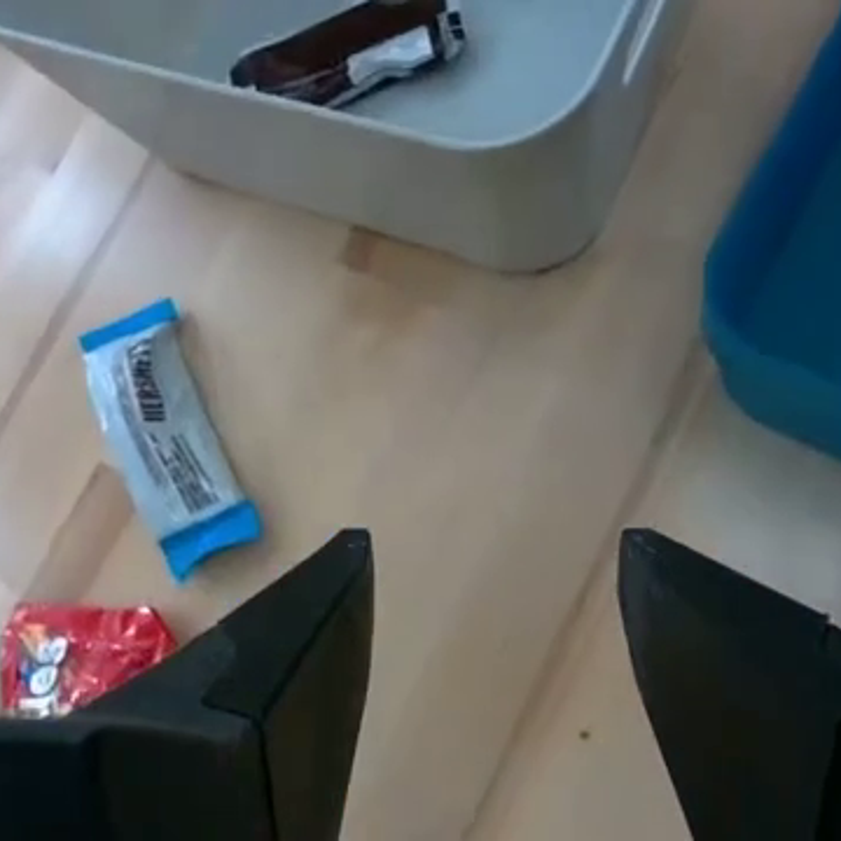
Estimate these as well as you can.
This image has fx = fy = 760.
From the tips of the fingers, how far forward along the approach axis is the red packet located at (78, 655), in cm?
Roughly 10.0 cm.
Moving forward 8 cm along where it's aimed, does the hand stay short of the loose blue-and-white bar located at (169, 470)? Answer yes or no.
Yes.
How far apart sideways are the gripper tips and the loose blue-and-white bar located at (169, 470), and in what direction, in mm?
Left 91 mm.
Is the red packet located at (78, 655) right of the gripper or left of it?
Left.
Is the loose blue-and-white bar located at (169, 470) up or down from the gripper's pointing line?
Down.
